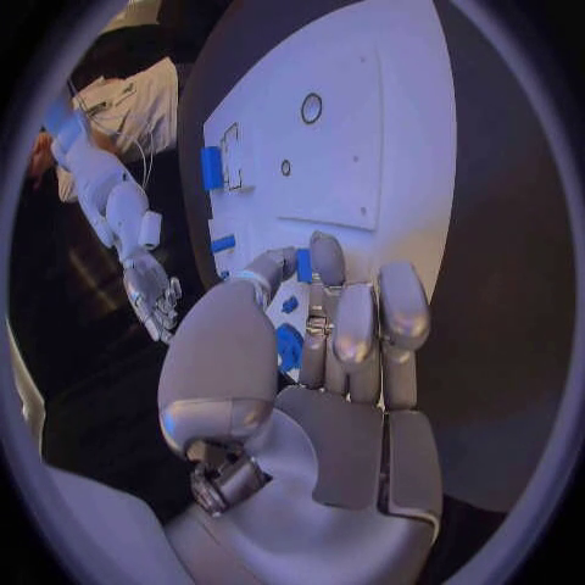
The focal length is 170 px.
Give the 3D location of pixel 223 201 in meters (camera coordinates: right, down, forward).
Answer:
(-0.124, -0.127, 0.258)

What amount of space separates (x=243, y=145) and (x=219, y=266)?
0.22 m

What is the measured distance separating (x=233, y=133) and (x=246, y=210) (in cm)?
8.7

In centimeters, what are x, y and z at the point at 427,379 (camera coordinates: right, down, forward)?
(12.7, 6.7, 12.1)

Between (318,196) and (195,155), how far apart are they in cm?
37.6

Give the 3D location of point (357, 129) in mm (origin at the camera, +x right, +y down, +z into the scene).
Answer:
(46, -95, 93)

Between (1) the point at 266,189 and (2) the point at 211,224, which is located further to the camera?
(2) the point at 211,224

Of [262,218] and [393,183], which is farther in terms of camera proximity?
[262,218]

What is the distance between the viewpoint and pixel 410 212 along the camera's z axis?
9.2cm

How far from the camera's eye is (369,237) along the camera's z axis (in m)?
0.12

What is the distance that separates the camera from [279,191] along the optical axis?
0.16m

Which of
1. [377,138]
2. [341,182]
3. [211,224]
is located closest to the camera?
[377,138]

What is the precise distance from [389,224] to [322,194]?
5.9 cm

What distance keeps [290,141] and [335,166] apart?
0.176 ft

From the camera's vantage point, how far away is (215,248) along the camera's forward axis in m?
0.23

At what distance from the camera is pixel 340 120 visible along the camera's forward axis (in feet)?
0.32

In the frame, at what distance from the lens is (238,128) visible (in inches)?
6.13

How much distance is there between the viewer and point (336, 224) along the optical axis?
0.13m

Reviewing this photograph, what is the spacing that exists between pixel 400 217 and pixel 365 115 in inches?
2.56

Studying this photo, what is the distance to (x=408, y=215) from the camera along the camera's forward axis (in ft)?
0.30

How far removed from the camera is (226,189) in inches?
9.47

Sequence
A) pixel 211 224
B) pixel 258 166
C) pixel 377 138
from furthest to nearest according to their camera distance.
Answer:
pixel 211 224
pixel 258 166
pixel 377 138

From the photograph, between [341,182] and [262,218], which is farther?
[262,218]
